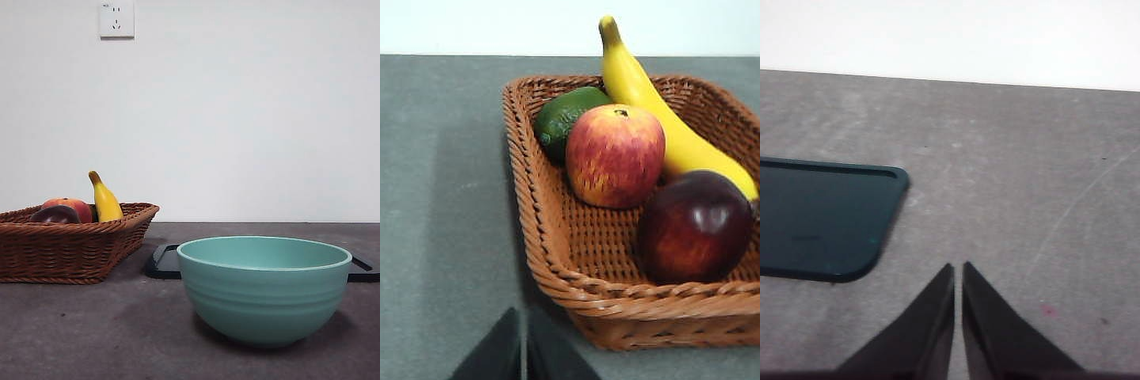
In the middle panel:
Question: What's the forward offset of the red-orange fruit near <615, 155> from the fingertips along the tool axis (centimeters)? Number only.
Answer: 21.3

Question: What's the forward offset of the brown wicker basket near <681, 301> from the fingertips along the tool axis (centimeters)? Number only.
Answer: 8.1

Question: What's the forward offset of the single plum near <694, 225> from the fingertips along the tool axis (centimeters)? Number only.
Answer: 14.0

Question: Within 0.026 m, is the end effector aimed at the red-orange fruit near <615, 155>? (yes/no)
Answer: No

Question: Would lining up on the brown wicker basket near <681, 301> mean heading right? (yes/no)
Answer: Yes

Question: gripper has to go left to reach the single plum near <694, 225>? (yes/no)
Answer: No

